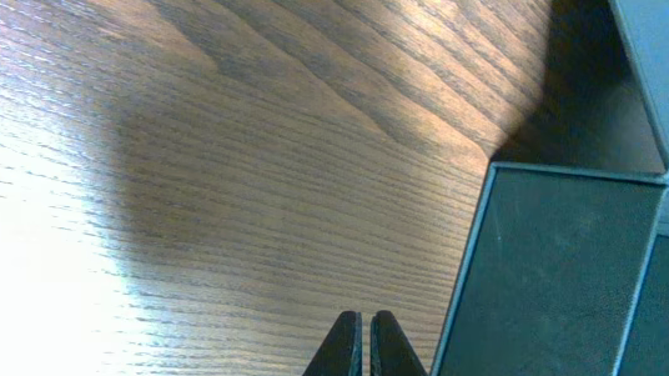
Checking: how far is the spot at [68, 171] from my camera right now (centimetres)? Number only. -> 12.7
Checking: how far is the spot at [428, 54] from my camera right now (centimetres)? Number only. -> 18.0
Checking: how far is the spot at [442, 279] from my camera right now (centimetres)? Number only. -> 20.4
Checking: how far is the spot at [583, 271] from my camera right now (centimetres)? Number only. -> 15.7
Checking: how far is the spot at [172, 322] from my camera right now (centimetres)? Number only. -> 14.6
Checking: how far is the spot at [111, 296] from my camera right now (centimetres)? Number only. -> 13.7
